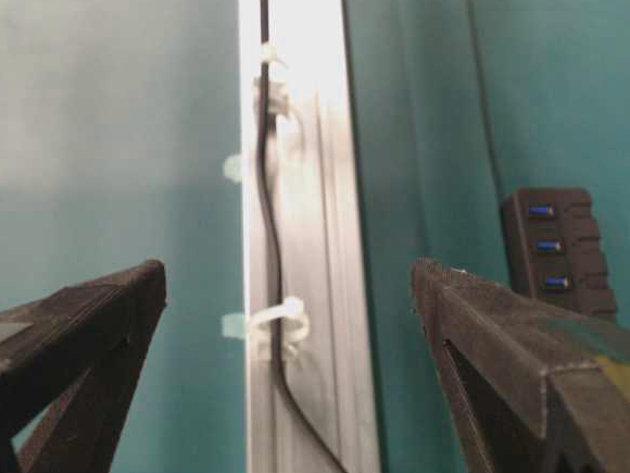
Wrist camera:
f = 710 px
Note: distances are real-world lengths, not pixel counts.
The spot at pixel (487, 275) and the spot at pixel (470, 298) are 28.1 centimeters apart.
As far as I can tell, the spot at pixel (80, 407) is 12.1 centimeters from the camera.
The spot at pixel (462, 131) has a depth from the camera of 42.9 centimeters.
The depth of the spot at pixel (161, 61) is 43.1 centimeters.
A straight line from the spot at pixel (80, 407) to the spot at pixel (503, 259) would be 31.3 centimeters long.
